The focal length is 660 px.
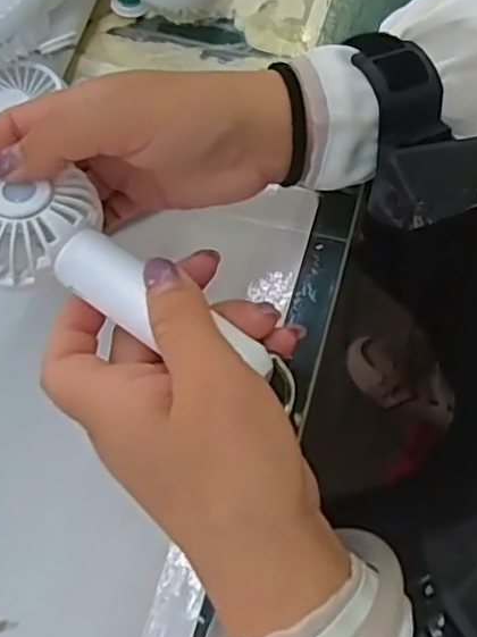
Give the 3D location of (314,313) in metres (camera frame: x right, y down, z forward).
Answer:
(0.041, -0.005, 0.355)

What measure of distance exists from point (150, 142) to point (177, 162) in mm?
14

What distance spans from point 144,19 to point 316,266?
0.194 m

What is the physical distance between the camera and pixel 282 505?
0.236 metres

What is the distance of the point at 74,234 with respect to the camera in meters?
0.285

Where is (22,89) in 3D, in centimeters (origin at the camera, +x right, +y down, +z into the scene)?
(-11.7, -12.8, 36.9)

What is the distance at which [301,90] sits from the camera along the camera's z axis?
0.912 ft

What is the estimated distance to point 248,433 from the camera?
233mm

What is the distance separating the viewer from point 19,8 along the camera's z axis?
34.5 cm

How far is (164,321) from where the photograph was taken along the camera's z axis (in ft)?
0.832

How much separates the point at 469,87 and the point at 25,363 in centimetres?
25.9

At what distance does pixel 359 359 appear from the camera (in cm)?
88.9

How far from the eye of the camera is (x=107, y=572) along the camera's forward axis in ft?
1.154

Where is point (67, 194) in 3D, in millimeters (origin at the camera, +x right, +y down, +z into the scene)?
(-69, -54, 287)

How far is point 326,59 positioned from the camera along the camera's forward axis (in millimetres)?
281
